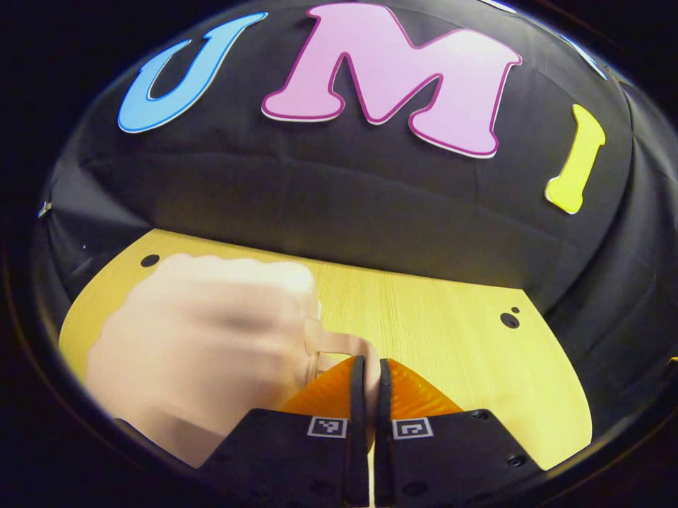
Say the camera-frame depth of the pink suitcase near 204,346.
14.4 centimeters
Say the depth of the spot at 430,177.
31.5 centimeters
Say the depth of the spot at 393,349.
34.0 centimeters
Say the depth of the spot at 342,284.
46.9 centimeters
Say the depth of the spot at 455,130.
25.1 centimeters
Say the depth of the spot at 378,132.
27.1 centimeters
